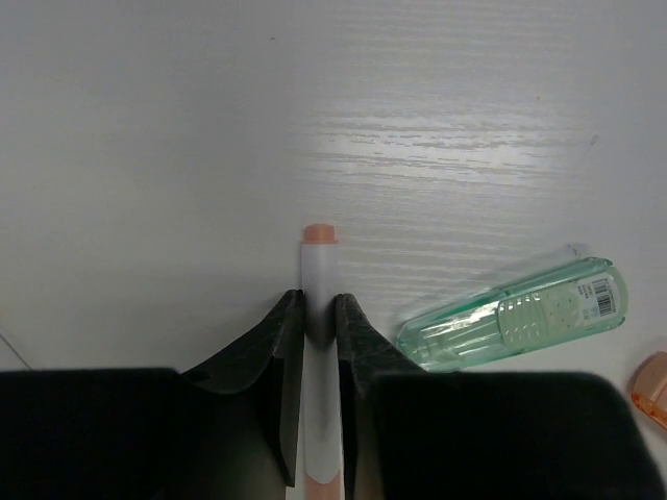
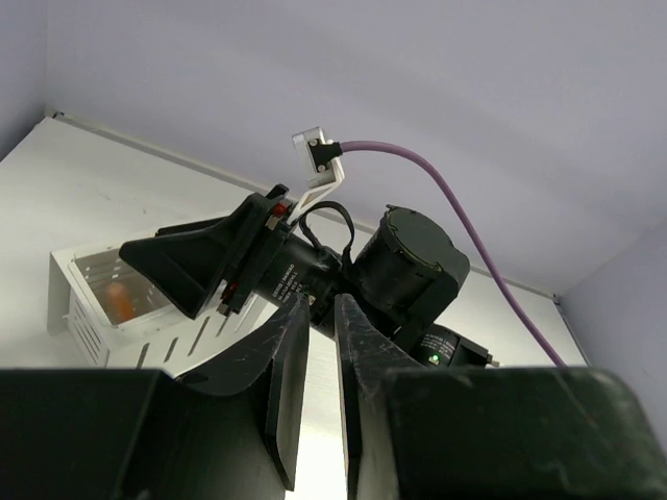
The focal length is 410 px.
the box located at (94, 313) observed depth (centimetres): 32.0
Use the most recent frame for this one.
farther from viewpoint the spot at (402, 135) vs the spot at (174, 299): spot at (402, 135)
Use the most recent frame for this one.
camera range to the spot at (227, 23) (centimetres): 58.4
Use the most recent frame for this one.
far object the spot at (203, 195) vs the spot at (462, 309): spot at (462, 309)
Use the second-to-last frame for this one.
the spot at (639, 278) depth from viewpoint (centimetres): 15.5
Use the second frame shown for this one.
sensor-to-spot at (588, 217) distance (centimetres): 87.5
